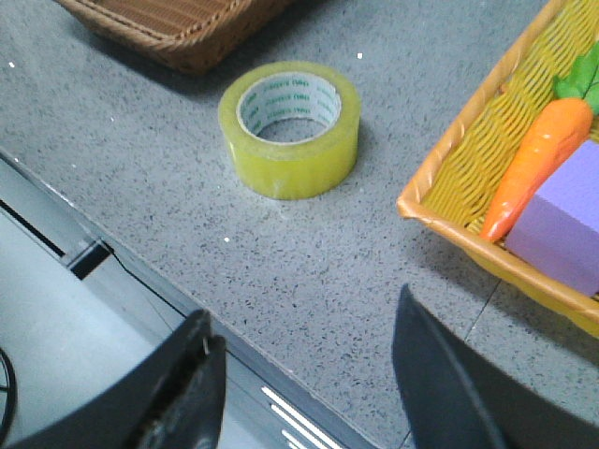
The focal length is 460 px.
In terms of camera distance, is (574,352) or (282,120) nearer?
(574,352)

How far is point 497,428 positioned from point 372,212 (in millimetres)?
297

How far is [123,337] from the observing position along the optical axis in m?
1.25

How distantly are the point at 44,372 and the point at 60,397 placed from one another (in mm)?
88

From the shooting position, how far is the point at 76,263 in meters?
0.61

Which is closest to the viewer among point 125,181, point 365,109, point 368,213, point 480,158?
point 480,158

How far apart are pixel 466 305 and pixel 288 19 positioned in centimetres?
36.3

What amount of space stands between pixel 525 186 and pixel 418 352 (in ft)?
0.86

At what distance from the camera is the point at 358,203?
1.192 ft

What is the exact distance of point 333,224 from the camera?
0.35 metres

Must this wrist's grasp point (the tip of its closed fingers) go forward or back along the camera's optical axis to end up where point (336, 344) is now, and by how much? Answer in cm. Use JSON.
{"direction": "forward", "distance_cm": 18.2}

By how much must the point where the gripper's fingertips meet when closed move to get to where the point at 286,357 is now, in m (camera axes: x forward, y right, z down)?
(0.179, -0.009, 0.060)

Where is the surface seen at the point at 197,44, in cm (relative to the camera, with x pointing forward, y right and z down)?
(39.5, -8.4, -14.4)

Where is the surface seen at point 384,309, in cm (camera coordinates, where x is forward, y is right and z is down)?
(31.0, 5.9, 6.4)

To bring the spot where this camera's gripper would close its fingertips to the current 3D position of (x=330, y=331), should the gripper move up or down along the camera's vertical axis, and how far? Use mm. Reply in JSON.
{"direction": "down", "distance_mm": 46}

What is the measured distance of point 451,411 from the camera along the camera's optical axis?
0.254 ft

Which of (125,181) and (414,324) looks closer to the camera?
(414,324)

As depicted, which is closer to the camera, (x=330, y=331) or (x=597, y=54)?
(x=330, y=331)

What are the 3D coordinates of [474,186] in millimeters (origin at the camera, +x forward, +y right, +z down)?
(326, 126, -19)

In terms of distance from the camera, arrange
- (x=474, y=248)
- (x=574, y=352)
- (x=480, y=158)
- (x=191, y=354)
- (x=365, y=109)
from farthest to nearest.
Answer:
1. (x=365, y=109)
2. (x=480, y=158)
3. (x=574, y=352)
4. (x=474, y=248)
5. (x=191, y=354)

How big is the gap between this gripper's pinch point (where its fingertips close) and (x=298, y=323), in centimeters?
19.6

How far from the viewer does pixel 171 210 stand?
370 mm

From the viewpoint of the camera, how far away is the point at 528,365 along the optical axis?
0.28 meters

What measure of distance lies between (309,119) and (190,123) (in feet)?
0.36

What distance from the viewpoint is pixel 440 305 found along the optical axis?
0.31 meters

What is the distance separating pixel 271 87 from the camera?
15.40 inches

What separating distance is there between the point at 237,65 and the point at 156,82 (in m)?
0.08
